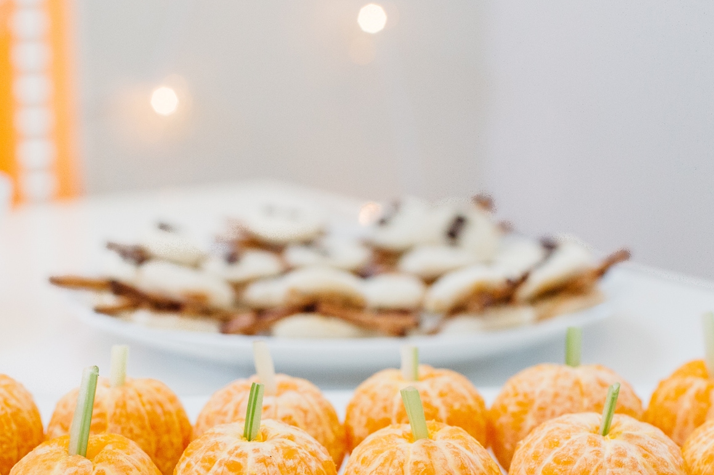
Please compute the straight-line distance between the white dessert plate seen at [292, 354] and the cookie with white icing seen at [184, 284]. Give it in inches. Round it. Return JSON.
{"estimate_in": 3}
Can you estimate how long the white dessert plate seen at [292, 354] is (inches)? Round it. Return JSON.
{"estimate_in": 9}
